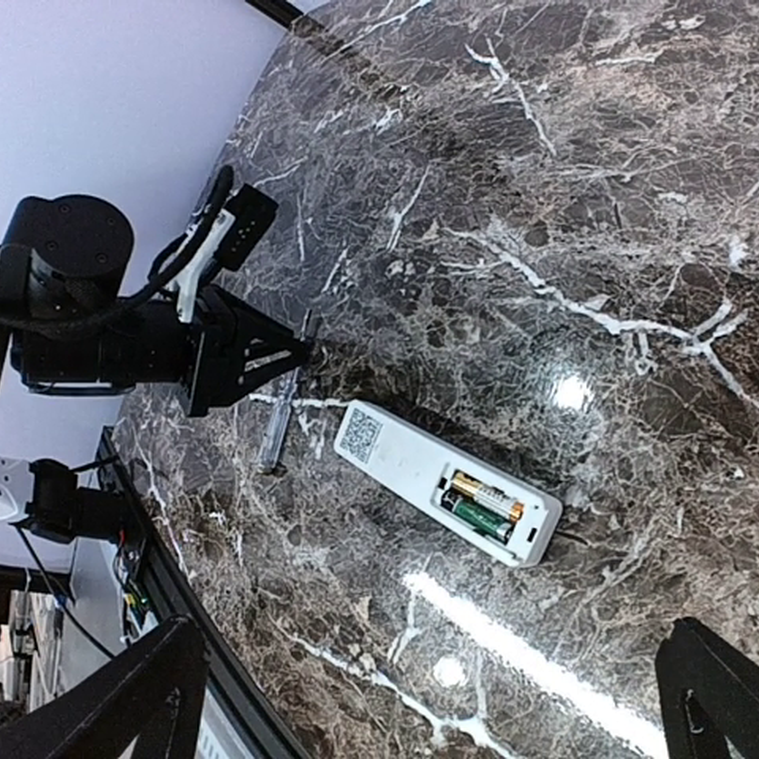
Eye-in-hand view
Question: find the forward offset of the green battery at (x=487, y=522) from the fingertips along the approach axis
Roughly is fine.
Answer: 13 cm.

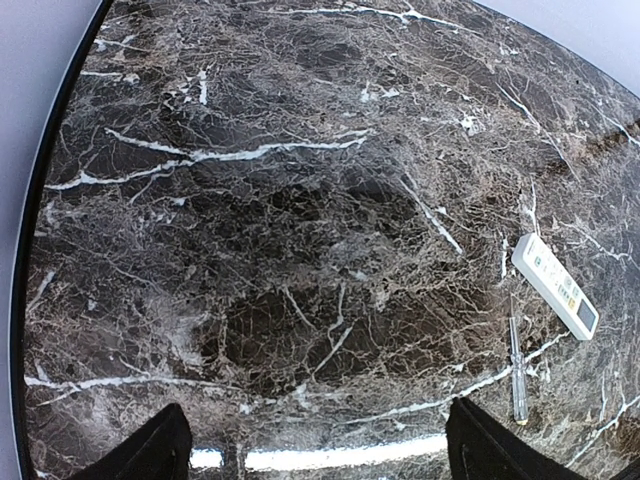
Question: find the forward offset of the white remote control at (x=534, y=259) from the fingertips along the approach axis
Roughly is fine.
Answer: 19 cm.

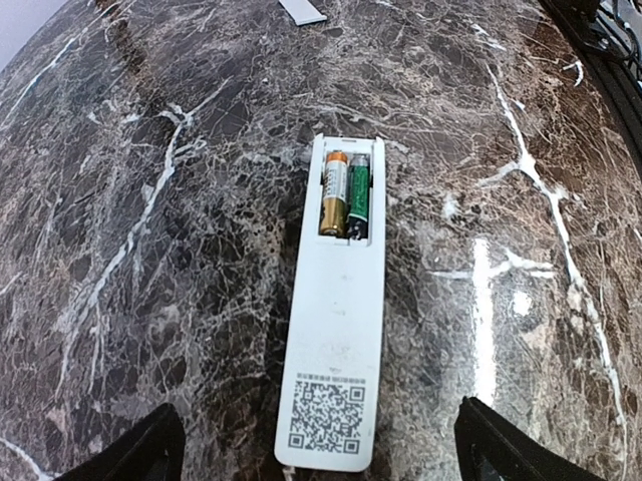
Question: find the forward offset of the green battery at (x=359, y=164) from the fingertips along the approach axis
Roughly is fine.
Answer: 10 cm.

